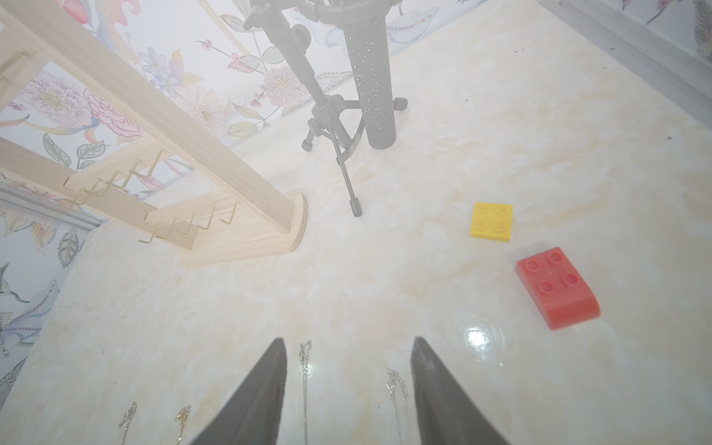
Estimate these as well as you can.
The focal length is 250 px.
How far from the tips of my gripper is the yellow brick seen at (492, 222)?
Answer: Roughly 19.8 centimetres.
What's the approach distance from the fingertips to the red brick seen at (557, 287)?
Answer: Roughly 8.1 centimetres.
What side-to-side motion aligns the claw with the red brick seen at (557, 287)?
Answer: Right 15.5 centimetres.
